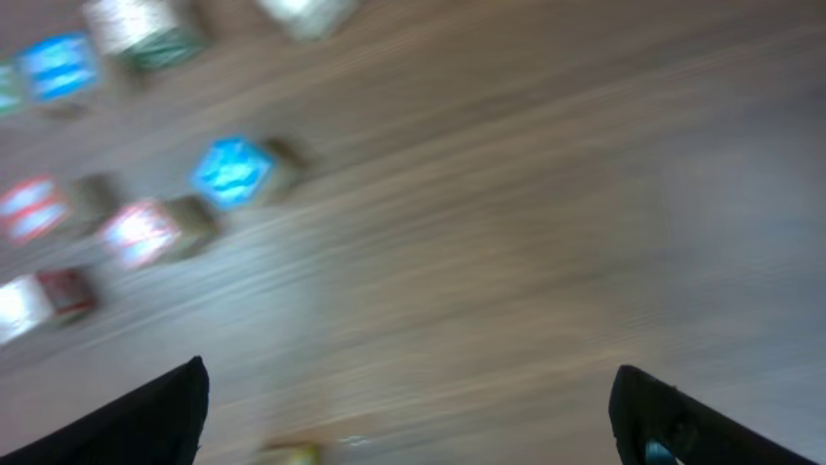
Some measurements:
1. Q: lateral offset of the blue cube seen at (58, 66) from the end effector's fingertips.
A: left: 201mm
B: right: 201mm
A
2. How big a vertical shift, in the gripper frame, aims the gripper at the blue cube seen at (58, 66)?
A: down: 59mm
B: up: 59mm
B
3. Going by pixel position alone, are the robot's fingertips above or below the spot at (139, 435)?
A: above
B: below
A
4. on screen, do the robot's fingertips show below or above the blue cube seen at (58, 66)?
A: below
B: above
A
